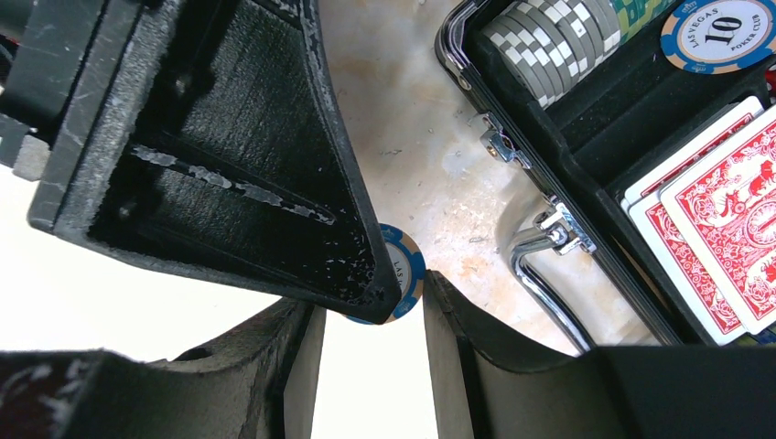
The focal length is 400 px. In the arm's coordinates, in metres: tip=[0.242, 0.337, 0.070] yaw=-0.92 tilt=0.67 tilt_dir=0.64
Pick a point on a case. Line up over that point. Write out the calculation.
Case: at (586, 145)
Spot straight below the gripper: (377, 276)
Gap right in the picture ~ 0.096 m
Gap up in the picture ~ 0.048 m
Picture right, in the arm's axes = (cos(yaw), sin(yaw)) = (cos(-0.92), sin(-0.92)) = (0.606, -0.796)
Picture up, in the arm's axes = (-sin(yaw), cos(yaw)) = (0.796, 0.606)
Move = gap right * picture right + gap up * picture up = 0.096 * (0.606, -0.796) + 0.048 * (0.796, 0.606) = (0.096, -0.047) m
Goal = tip + move = (0.242, 0.337) + (0.096, -0.047) = (0.338, 0.290) m
Distance to move = sqrt(0.096**2 + (-0.047)**2) = 0.107 m
Lined up before moving (within 0.02 m)? 0.107 >= 0.02, so no
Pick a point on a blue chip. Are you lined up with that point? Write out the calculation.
Blue chip: at (405, 255)
Spot straight below the gripper: (377, 276)
Gap right in the picture ~ 0.011 m
Gap up in the picture ~ 0.008 m
Picture right, in the arm's axes = (cos(yaw), sin(yaw)) = (cos(-0.92), sin(-0.92)) = (0.606, -0.796)
Picture up, in the arm's axes = (-sin(yaw), cos(yaw)) = (0.796, 0.606)
Move = gap right * picture right + gap up * picture up = 0.011 * (0.606, -0.796) + 0.008 * (0.796, 0.606) = (0.013, -0.004) m
Goal = tip + move = (0.242, 0.337) + (0.013, -0.004) = (0.255, 0.333) m
Distance to move = sqrt(0.013**2 + (-0.004)**2) = 0.014 m
Lined up (within 0.02 m)? 0.014 < 0.02, so yes
